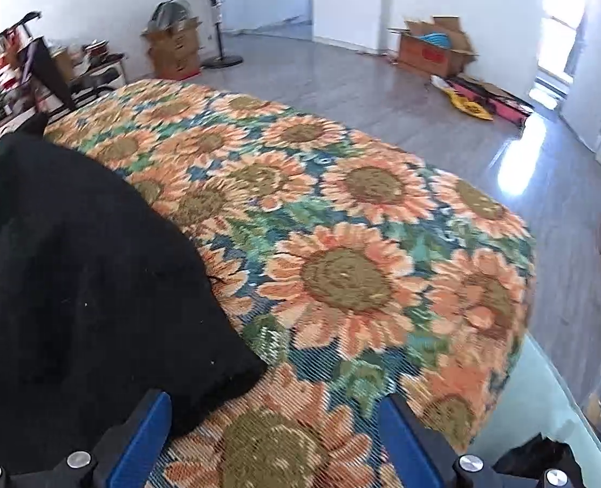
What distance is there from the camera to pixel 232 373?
126mm

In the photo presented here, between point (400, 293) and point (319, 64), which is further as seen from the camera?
point (319, 64)

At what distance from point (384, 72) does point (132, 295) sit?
2.918 metres

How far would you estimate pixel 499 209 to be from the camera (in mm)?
217

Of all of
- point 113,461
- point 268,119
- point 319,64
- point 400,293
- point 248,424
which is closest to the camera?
point 113,461

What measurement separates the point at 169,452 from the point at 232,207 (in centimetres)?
14.2

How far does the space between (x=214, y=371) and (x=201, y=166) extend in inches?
6.21

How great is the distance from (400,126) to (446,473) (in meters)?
1.904

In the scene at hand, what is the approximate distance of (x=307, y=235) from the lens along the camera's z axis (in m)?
0.183

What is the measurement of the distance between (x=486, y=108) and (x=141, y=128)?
2606 mm

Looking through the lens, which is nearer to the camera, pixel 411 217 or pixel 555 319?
pixel 411 217

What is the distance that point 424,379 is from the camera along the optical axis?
129 mm

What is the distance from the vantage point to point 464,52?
7.277 feet

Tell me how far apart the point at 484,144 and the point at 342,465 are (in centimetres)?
207.4

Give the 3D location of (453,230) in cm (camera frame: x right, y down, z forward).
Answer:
(9.7, -1.2, 19.4)

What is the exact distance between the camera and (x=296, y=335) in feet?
0.462

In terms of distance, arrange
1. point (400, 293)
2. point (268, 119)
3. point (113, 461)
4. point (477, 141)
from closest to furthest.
point (113, 461)
point (400, 293)
point (268, 119)
point (477, 141)

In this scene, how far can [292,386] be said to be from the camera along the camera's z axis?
125mm

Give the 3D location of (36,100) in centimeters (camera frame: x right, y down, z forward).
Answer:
(-152.7, -97.3, 138.9)

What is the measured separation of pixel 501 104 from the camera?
206.9cm

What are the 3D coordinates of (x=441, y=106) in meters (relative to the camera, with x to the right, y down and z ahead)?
(0.994, -1.004, 2.052)

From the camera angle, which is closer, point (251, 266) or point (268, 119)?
point (251, 266)

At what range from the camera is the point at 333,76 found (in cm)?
234.1
